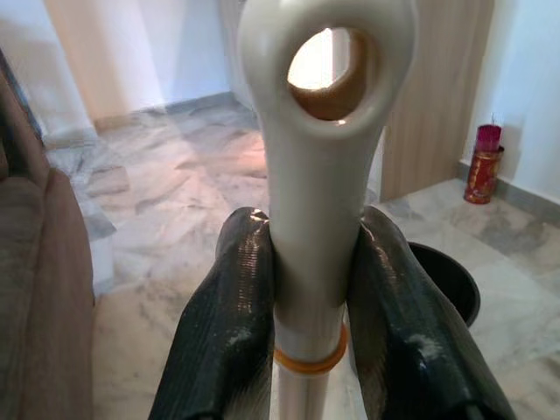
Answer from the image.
The surface at (467, 203) is at a depth of 140.1 cm.
The estimated depth of the surface at (525, 383) from the camera is 82.2 cm.
The estimated distance from the surface at (467, 203) to the surface at (534, 367) is 69.8 cm.
Looking at the surface at (314, 202) and the surface at (536, 291), the camera sits closer to the surface at (314, 202).
The direct distance between the surface at (160, 280) and the surface at (314, 202) works out to 121.4 cm.
Relative to the camera, the surface at (534, 367) sits at a depth of 84.3 cm.
From where the picture was taken, the surface at (270, 137) is about 6.4 cm away.
